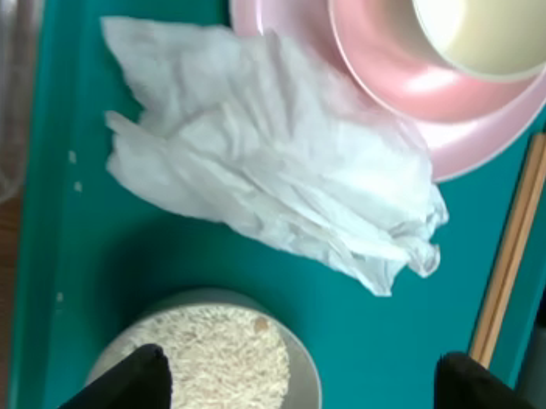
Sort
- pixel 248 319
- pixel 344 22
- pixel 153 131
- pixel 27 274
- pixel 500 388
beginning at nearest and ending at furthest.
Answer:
pixel 500 388 → pixel 344 22 → pixel 153 131 → pixel 27 274 → pixel 248 319

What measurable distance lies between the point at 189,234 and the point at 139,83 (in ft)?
0.29

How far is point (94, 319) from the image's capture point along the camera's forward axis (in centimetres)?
29.1

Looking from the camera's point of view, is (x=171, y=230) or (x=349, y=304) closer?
(x=171, y=230)

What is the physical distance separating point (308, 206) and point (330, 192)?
0.51 inches

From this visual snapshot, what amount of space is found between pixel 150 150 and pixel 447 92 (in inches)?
5.64

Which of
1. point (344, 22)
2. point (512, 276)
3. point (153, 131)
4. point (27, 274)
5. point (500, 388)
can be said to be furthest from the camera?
point (512, 276)

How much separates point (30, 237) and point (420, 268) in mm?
202

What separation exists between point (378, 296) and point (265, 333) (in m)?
0.07

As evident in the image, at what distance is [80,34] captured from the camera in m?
0.26

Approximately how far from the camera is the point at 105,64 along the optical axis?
0.852 feet

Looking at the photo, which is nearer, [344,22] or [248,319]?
[344,22]

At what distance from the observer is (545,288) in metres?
0.32

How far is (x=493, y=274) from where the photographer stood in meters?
0.32

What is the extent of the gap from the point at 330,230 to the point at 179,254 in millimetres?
87

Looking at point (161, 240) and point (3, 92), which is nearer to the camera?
point (3, 92)

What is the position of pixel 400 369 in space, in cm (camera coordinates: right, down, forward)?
(8.3, 10.7, 32.6)

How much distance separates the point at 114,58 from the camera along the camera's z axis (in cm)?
25.9

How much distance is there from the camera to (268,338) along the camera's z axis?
0.29 m

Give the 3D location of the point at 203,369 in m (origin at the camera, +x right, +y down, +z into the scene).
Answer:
(-0.039, 0.094, 0.292)

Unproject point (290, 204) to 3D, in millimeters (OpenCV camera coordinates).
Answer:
(9, 0, 254)

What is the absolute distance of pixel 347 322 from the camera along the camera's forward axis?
313 mm

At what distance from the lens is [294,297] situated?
305 mm
